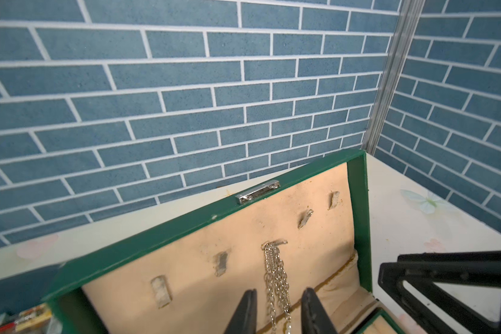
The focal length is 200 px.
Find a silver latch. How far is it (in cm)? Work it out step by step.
Pixel: (258, 190)
Edge pixels: (237, 200), (279, 182)
Span in pixels = sqrt((279 - 237)**2 + (200 - 182)**2) = 46 px
Physical span ~ 3.1 cm
Distance = focal length * physical span / span in pixels = 200 * 3.1 / 46 = 13.5 cm
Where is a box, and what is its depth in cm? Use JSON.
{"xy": [200, 253], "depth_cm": 12.6}
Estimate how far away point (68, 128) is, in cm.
31.0
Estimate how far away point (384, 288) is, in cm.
15.2
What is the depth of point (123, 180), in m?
0.388
